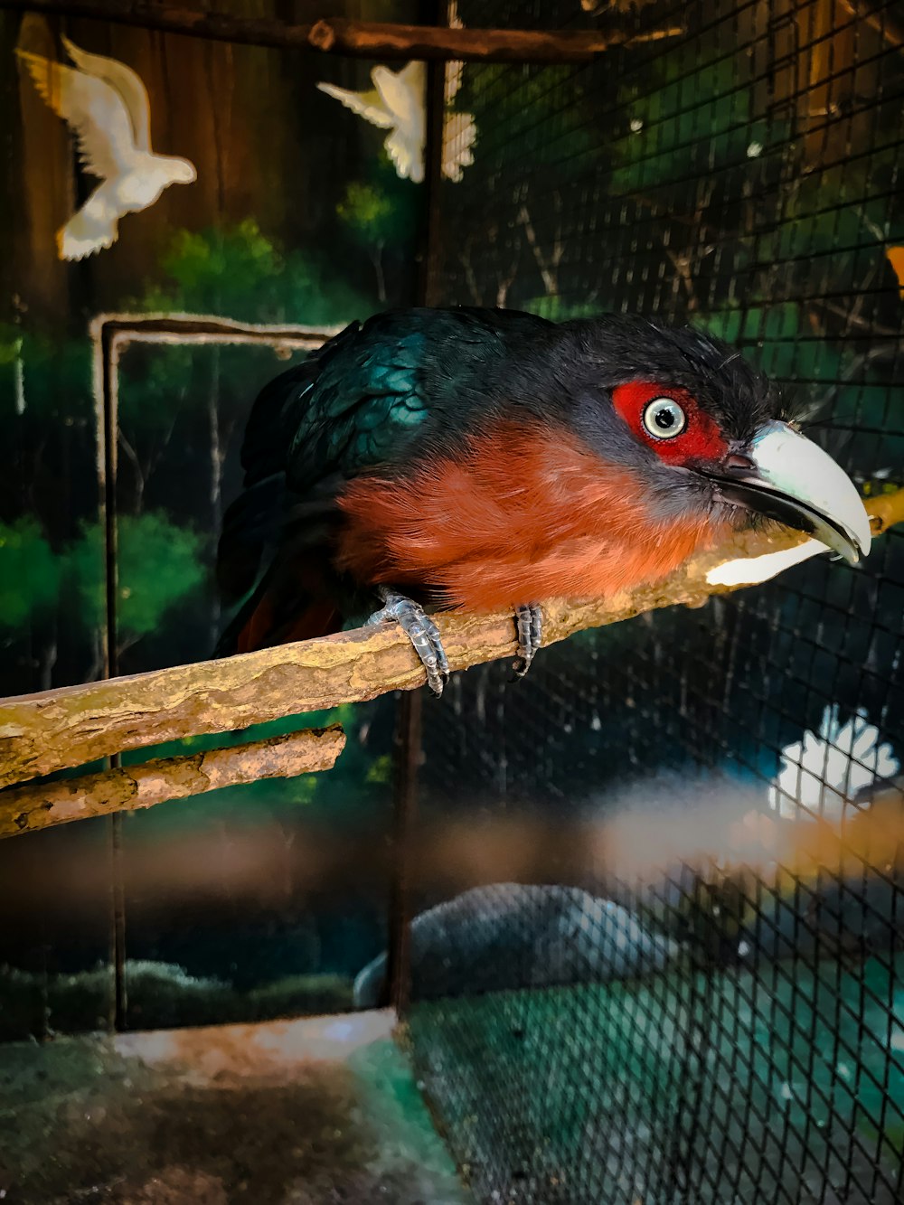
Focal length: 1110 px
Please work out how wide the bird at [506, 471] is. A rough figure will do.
Something like 13 centimeters.
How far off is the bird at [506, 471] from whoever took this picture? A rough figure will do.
Somewhere near 40 centimeters.
